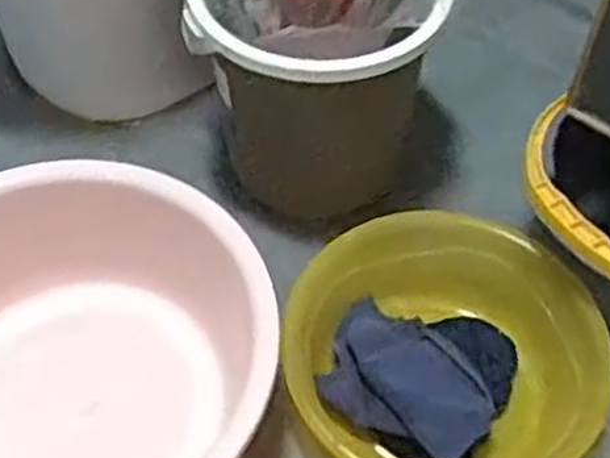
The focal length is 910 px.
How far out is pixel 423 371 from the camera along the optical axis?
85.1 centimetres

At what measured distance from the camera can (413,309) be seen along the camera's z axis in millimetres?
983

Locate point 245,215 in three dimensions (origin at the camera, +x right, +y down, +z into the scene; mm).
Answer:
(-67, -16, 1020)

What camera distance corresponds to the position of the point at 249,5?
965 millimetres

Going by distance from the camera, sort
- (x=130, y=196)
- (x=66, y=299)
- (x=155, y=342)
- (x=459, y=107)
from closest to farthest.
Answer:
1. (x=130, y=196)
2. (x=155, y=342)
3. (x=66, y=299)
4. (x=459, y=107)

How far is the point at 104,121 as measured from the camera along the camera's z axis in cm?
110.0

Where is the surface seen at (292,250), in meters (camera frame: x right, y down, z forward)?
(-0.014, 0.024, 1.007)

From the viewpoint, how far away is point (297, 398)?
80.9 centimetres

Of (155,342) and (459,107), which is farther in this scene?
(459,107)

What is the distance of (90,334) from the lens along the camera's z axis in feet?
3.176

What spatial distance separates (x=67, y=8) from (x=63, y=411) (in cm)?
42.6

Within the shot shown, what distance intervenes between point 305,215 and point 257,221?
57 millimetres

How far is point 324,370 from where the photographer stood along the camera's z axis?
34.59 inches

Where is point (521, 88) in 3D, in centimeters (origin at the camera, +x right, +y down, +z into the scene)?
(28.3, -18.3, 119.5)

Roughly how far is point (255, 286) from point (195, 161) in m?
0.288

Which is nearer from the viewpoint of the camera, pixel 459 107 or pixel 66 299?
pixel 66 299

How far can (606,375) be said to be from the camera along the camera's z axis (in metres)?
0.830

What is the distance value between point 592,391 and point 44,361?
1.792 ft

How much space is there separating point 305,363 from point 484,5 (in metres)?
0.660

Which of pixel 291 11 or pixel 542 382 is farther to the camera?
pixel 291 11

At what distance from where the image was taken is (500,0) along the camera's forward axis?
49.88 inches

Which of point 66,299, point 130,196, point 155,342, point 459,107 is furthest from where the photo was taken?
point 459,107

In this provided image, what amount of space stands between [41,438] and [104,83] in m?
0.408
